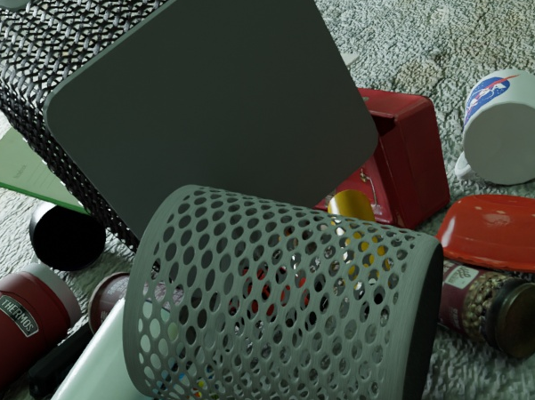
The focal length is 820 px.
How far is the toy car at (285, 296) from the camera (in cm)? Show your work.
Edges: (228, 304), (320, 304)
Physical span ≈ 8.3 cm
Apparent span = 320 - 228 = 92 px
Depth = focal length * physical span / apparent span = 820 * 8.3 / 92 = 74.0 cm
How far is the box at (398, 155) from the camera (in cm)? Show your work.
Edges: (393, 92), (393, 225)
Physical span ≈ 13.8 cm
Apparent span = 225 - 92 = 133 px
Depth = focal length * physical span / apparent span = 820 * 13.8 / 133 = 85.1 cm
